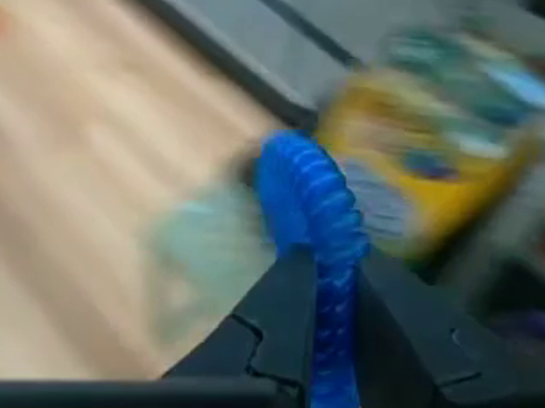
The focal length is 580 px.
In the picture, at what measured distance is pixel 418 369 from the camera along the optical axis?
0.066m

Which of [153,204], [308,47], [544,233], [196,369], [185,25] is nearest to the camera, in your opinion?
[196,369]

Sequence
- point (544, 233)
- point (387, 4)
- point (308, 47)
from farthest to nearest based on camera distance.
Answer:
point (387, 4), point (308, 47), point (544, 233)

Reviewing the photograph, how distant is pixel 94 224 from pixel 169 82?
0.177 m

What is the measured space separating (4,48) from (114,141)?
162 millimetres

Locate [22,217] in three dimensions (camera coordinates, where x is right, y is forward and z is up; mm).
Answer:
(-202, 467, -10)

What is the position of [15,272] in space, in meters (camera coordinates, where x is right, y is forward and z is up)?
(-0.194, 0.441, -0.051)

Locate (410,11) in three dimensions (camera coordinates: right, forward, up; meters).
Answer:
(0.528, 2.125, 0.733)

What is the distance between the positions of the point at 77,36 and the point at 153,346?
0.345 m

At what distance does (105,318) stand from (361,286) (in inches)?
14.80

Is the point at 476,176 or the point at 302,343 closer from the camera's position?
the point at 302,343

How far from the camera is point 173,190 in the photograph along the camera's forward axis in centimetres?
50.3

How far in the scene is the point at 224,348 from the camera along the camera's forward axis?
6.7 centimetres

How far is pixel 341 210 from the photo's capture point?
0.346ft

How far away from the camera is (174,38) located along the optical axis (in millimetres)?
613

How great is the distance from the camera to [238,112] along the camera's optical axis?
1.864ft

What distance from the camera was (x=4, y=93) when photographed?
53.5 centimetres

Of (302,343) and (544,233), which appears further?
(544,233)

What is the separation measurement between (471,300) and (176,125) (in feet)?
1.183

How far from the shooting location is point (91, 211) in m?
0.480

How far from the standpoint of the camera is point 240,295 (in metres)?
0.292

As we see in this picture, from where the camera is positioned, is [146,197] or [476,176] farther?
[146,197]

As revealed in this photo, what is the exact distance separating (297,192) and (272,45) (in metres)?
1.867
